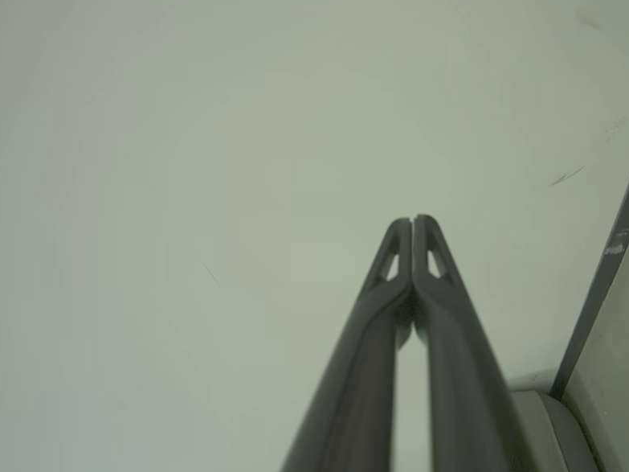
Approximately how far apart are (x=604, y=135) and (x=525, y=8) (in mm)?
227

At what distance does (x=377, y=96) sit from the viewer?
0.484 meters

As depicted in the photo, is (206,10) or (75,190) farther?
(75,190)

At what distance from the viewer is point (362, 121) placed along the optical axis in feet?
1.645

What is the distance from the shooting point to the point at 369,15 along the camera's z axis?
0.437m

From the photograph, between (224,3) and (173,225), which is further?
(173,225)

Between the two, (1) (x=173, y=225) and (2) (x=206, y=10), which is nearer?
(2) (x=206, y=10)

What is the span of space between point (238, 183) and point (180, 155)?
75 mm

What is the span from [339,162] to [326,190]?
4.7cm

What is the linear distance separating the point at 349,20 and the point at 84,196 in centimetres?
39.5

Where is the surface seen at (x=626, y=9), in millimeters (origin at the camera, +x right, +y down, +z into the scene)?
(386, -285, 420)

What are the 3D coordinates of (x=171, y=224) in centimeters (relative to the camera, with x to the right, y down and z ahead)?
(-18.9, -1.7, 59.0)

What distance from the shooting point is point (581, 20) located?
1.416ft

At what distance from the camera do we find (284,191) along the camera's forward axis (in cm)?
56.0

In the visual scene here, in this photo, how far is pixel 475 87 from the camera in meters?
0.474

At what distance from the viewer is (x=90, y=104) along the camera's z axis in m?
0.491

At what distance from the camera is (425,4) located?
0.429 m

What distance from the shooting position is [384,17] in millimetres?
437

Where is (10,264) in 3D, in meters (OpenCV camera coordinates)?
(-0.411, 0.037, 0.630)

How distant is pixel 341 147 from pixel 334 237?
0.148 m

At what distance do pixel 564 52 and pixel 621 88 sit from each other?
0.111m
